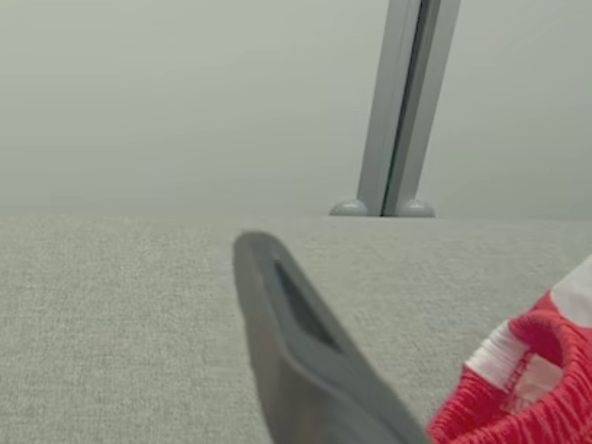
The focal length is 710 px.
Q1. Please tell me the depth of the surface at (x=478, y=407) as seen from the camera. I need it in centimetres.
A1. In this image, the depth of the surface at (x=478, y=407) is roughly 25.0 centimetres.

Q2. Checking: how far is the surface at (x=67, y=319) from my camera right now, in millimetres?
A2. The surface at (x=67, y=319) is at a depth of 332 millimetres.

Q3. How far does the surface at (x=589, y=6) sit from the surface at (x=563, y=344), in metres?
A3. The distance of the surface at (x=563, y=344) from the surface at (x=589, y=6) is about 0.597 metres.

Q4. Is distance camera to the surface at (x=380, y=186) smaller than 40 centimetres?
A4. Nope.

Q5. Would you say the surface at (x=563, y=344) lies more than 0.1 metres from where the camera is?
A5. Yep.

